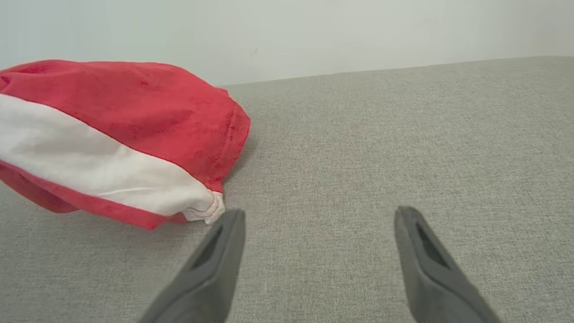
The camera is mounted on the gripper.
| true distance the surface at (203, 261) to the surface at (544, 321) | 17.4 cm |
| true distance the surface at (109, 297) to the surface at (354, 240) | 15.2 cm |
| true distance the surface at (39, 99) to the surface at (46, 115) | 1.3 cm |
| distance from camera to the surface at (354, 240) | 22.4 cm |
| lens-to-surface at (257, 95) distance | 44.4 cm |
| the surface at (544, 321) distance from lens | 16.1 cm |
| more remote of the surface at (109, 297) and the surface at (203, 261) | the surface at (109, 297) |
